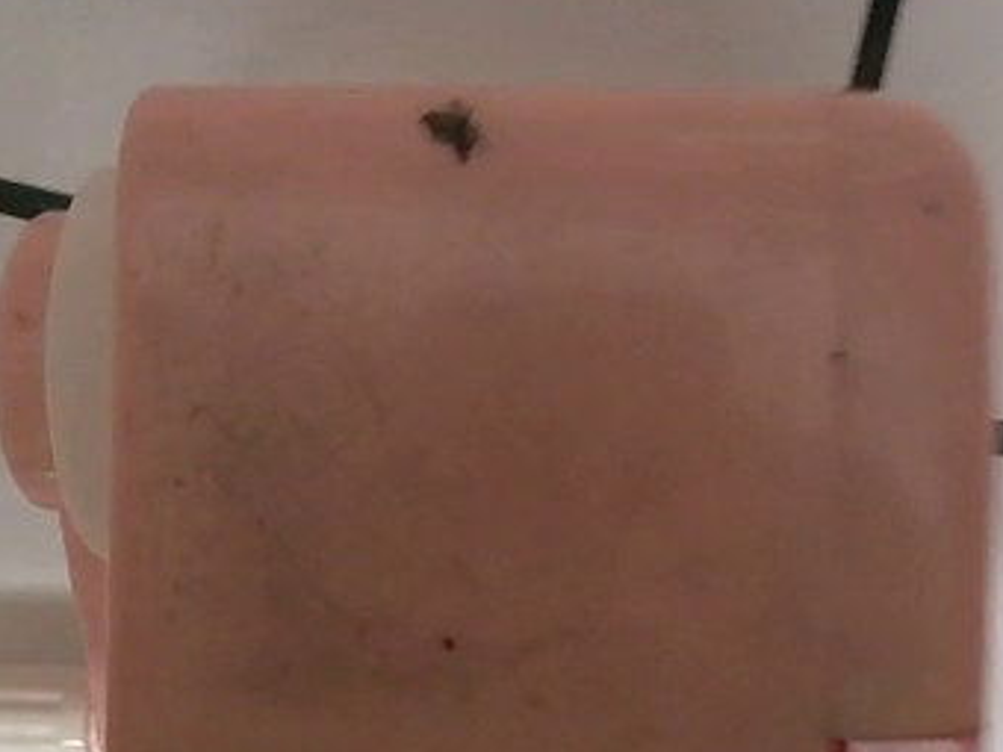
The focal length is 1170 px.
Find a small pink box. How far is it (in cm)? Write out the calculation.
Location: (514, 579)
Edge pixels: (101, 613), (986, 613)
Size in pixels = 986 - 101 = 885 px
Physical size ≈ 6.0 cm
Distance = focal length × physical size / size in pixels = 1170 × 6.0 / 885 = 7.9 cm
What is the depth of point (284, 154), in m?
0.080
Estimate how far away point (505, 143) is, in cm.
8.0
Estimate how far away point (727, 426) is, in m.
0.078
